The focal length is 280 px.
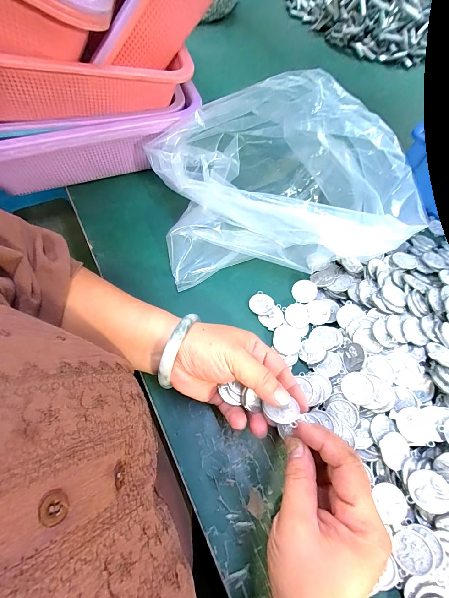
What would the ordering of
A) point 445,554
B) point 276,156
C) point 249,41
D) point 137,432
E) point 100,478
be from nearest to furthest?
point 100,478
point 137,432
point 445,554
point 276,156
point 249,41

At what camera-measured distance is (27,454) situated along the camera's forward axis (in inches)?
5.37

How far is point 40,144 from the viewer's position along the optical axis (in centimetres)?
30.5

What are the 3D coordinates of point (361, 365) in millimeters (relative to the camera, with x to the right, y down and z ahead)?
(137, 66, 279)

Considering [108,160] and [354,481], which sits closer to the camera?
[354,481]

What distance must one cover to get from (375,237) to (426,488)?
231mm

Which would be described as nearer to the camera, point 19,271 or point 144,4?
point 19,271

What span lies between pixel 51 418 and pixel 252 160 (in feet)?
1.494

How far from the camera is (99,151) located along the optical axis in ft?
1.117

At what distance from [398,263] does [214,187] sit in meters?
0.249

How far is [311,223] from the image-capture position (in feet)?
0.979

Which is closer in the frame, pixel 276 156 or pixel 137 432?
pixel 137 432

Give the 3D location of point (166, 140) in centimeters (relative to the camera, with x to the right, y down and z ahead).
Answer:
(-7.3, -19.7, 34.8)

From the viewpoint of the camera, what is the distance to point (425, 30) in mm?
638

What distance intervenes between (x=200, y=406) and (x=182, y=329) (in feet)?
0.318

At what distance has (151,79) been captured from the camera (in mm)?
305

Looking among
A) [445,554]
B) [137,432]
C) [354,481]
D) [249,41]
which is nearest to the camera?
[354,481]

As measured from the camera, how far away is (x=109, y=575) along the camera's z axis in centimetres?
13.8

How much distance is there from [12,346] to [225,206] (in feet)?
0.792

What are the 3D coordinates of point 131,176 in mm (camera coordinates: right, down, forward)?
(-138, -181, 415)

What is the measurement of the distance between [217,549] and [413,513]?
170 millimetres

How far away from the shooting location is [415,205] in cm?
32.0

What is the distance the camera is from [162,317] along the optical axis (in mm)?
243
